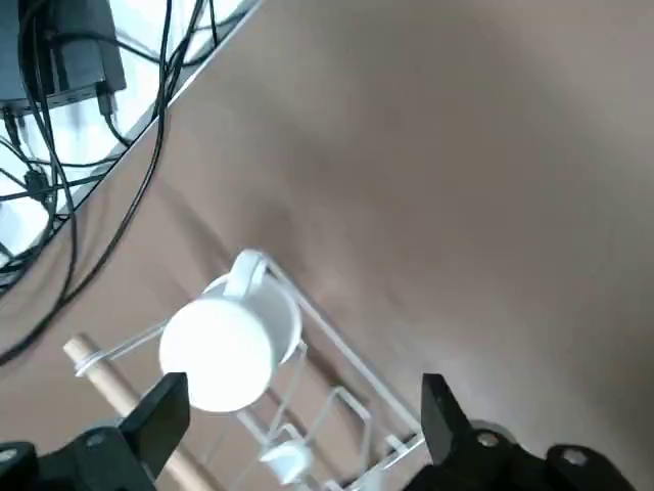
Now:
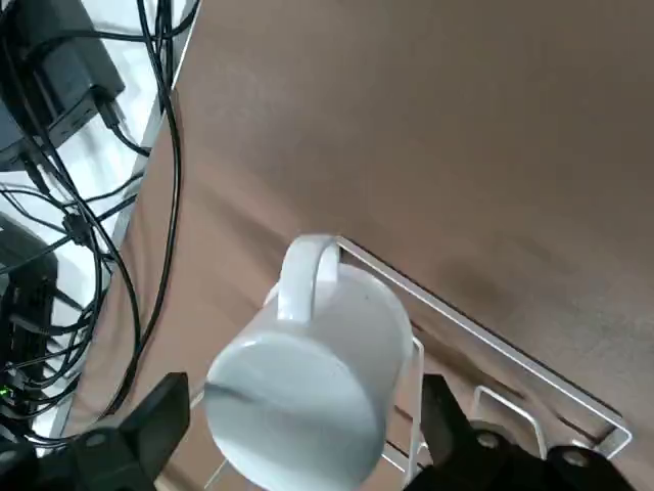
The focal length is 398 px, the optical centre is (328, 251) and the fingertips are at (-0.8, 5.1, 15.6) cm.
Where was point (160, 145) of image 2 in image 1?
[143, 143]
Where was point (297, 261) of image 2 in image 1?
[244, 262]
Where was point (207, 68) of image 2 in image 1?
[205, 101]
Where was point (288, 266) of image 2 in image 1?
[238, 264]
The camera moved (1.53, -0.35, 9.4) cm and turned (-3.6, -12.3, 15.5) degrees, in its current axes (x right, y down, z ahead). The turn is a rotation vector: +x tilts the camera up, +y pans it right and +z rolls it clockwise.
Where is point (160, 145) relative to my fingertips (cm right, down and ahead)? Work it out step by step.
Same point in image 1: (143, 143)
Lens distortion: small
Corrected for the turn = (143, 143) rotated by (3.6, 12.3, -15.5) degrees = (213, 165)
Shift in x = 213 − 160 = 53 px
Pixels from centre = 213 − 328 = -115 px
Depth = (focal length × move right − pixels from centre × move ahead) ÷ shift = (398 × 1.53 − (-115) × 9.4) ÷ 53 = (608.94 − (-1081)) ÷ 53 = 1689.94 ÷ 53 = 31.9 cm
Right of the camera = (x − centre x) × depth ÷ focal length = (160 − 328) × 31.9 ÷ 398 = -13.5 cm
Down from the camera = (y − centre y) × depth ÷ focal length = (145 − 251) × 31.9 ÷ 398 = -8.5 cm
From the fingertips = (right, down, depth) − fingertips = (-13.5, -8.5, 31.9) − (-0.8, 5.1, 15.6) = (-12.7, -13.6, 16.3) cm
Is that point where the fingertips would close? no
